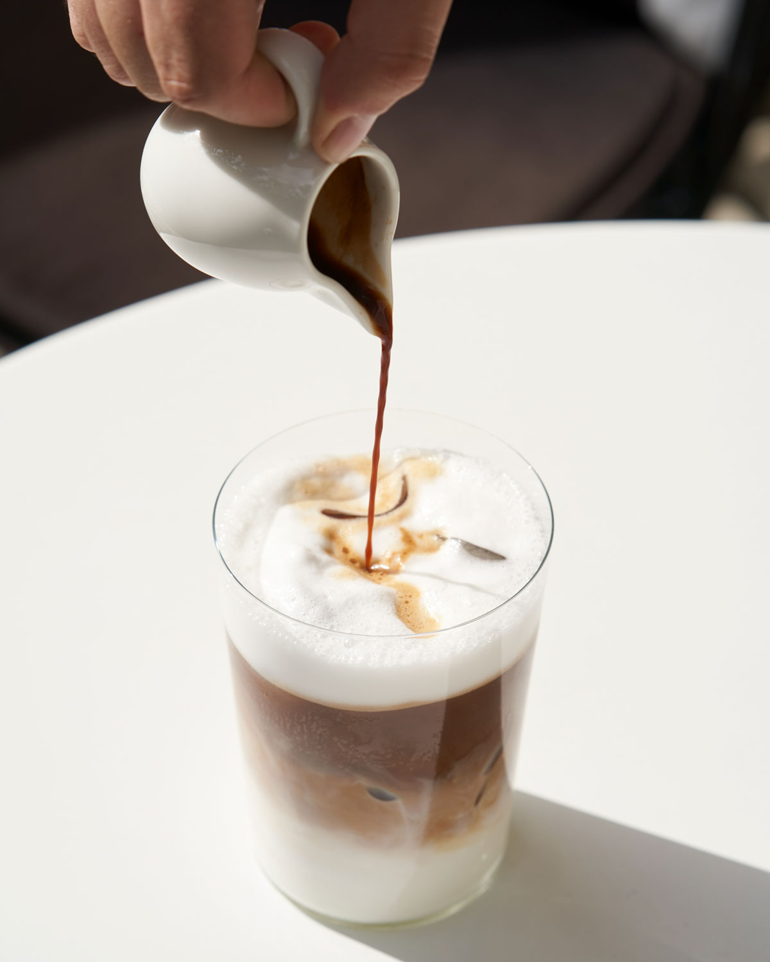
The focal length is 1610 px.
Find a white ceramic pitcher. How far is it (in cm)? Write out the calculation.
Position in the image: (259, 188)
Endpoints: (158, 119), (392, 292)
Size in the image = √((392 - 158)² + (292 - 119)²) = 291 px
Real size ≈ 6.7 cm
Depth = focal length × real size / size in the image = 1610 × 6.7 / 291 = 37.1 cm
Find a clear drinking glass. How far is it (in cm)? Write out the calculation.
Position in the image: (367, 748)
Endpoints: (379, 925), (387, 413)
Size in the image = √((387 - 379)² + (925 - 413)²) = 512 px
Real size ≈ 12.9 cm
Depth = focal length × real size / size in the image = 1610 × 12.9 / 512 = 40.6 cm
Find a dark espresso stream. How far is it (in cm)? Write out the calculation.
Position in the image: (356, 275)
Endpoints: (342, 165), (371, 567)
Size in the image = √((371 - 342)² + (567 - 165)²) = 403 px
Real size ≈ 10.2 cm
Depth = focal length × real size / size in the image = 1610 × 10.2 / 403 = 40.7 cm
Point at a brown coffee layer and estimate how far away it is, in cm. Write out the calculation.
Position in the image: (385, 757)
Endpoints: (246, 751), (512, 763)
Size in the image = √((512 - 246)² + (763 - 751)²) = 266 px
Real size ≈ 6.6 cm
Depth = focal length × real size / size in the image = 1610 × 6.6 / 266 = 39.9 cm
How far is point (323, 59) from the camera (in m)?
0.361
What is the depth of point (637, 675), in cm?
48.3
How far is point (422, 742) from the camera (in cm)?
39.1
